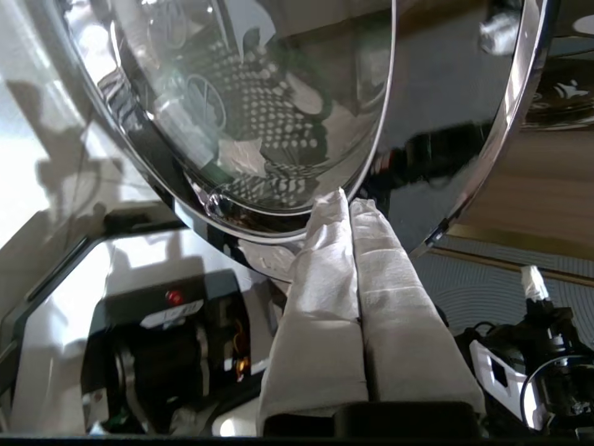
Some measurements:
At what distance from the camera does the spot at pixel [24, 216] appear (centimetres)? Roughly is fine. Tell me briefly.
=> Somewhere near 78 cm.
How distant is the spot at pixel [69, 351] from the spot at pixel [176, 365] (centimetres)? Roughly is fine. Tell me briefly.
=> Straight line: 21 cm.
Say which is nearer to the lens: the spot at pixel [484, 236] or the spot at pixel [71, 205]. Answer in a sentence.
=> The spot at pixel [71, 205] is the nearer one.
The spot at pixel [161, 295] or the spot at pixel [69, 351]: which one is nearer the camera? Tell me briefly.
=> Going with the spot at pixel [69, 351].
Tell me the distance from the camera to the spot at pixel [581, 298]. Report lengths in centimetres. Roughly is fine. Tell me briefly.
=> Around 87 cm.
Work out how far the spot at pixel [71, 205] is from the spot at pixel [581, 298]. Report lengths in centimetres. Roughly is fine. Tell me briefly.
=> Somewhere around 112 cm.
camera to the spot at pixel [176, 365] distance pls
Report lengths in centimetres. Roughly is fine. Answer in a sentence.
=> Its depth is about 78 cm.
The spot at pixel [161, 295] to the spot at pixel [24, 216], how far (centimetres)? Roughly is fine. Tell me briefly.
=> roughly 31 cm
